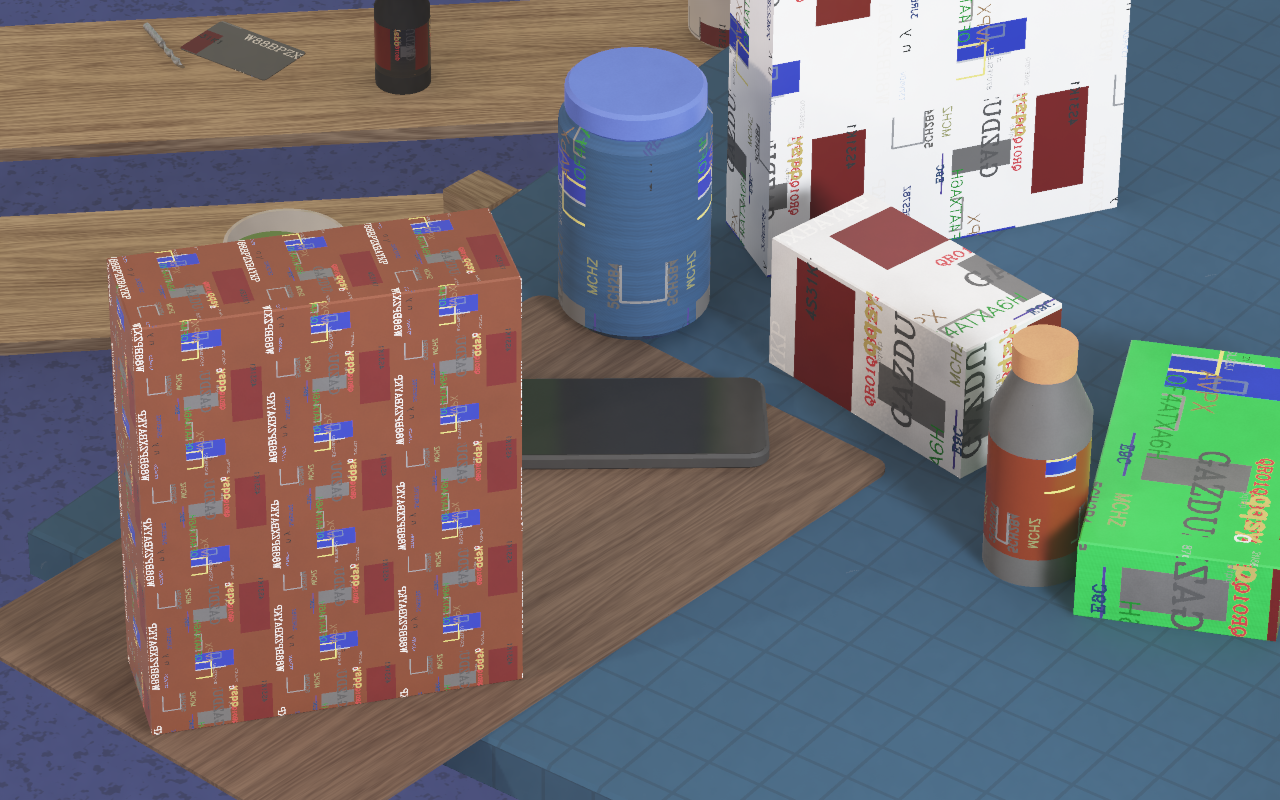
Query: From the viewpoint of this shot, is the phone at 644,423 under 5.9 m away?
A. No B. Yes
Result: B
Query: How far is the bottle at 1037,462 from the spot at pixel 406,343?
A. 0.16 m B. 0.32 m
Result: B
Query: Give the depth of the bottle at 1037,462 relative to the camera.
A. 5.43 m B. 2.52 m C. 1.17 m
Result: B
Query: Camera distance of the box at 899,326?
A. 4.56 m B. 2.63 m
Result: B
